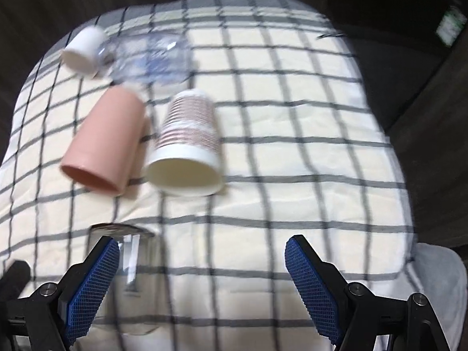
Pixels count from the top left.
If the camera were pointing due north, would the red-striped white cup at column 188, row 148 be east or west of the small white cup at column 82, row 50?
East.
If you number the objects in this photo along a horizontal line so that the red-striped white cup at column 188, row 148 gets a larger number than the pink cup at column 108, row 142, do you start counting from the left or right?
Left.
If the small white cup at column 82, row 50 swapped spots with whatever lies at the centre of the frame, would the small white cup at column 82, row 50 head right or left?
Right.
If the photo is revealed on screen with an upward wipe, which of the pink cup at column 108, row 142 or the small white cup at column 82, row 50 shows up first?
The pink cup.
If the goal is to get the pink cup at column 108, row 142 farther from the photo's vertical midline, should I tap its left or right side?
Right.
